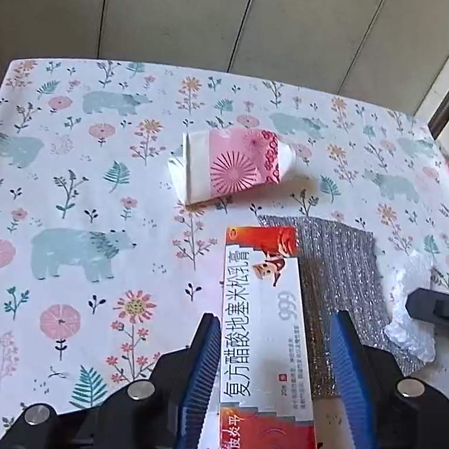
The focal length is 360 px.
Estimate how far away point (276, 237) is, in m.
0.204
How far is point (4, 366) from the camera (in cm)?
12.9
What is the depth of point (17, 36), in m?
0.685
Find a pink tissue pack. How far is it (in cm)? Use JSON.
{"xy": [235, 168], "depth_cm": 24.6}
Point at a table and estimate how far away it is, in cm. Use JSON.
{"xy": [48, 246], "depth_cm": 18.2}
